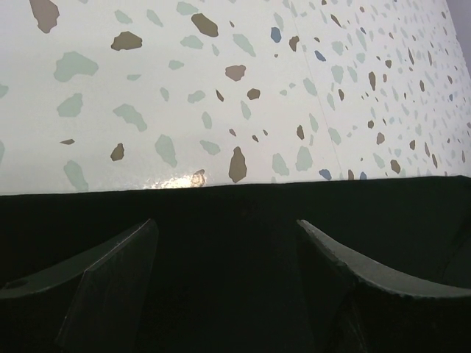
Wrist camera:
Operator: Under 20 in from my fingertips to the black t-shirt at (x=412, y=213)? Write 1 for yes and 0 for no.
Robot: 1
